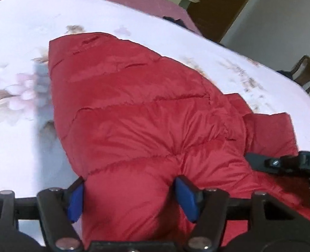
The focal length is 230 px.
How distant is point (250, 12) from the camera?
294.1 centimetres

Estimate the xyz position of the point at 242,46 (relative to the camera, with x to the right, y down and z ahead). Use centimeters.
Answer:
(132.5, -117.8, 309.2)

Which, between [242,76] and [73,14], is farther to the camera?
[242,76]

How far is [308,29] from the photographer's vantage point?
6.857 feet

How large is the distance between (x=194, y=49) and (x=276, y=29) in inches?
108.42

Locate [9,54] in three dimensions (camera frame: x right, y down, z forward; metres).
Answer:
(-0.183, -0.093, 0.237)

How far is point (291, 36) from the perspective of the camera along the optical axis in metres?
2.320

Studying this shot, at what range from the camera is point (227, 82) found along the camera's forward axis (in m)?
0.491

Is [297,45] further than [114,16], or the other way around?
[297,45]

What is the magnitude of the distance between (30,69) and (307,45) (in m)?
2.854

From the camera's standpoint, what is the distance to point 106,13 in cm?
44.1

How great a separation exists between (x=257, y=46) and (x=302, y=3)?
95.8 centimetres

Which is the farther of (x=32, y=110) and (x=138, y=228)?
(x=32, y=110)

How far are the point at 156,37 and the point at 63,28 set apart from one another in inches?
8.31

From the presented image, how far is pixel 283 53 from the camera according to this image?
244.4 centimetres

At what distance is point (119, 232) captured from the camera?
11.0 centimetres

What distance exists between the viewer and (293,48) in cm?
230.8
